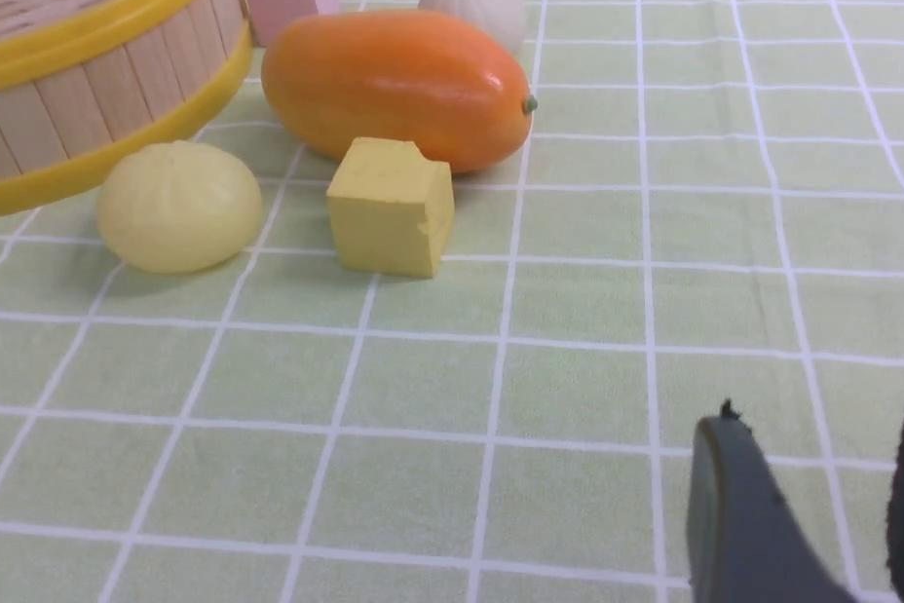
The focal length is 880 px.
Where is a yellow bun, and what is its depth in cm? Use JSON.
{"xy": [180, 190], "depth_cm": 30.8}
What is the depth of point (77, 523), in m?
0.26
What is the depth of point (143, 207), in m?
0.31
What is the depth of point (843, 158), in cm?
33.3
